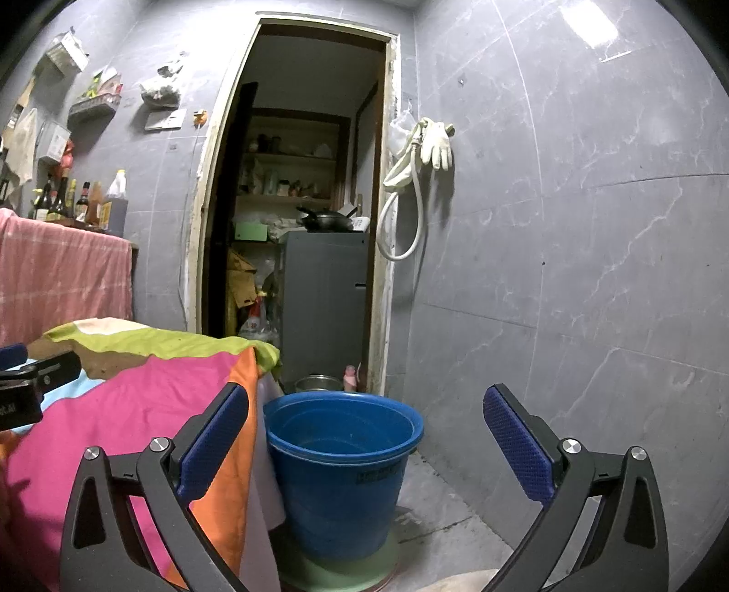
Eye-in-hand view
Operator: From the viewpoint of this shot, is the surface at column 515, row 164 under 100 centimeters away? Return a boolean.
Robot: true
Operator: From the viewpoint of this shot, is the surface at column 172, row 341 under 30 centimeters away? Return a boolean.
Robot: false
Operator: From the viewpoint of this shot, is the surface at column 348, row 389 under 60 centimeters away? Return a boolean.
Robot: false
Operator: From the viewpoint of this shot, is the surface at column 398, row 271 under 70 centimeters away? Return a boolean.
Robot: false
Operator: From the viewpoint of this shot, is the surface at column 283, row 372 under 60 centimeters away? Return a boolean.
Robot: false
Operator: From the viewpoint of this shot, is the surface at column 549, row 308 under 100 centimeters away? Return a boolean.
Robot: true
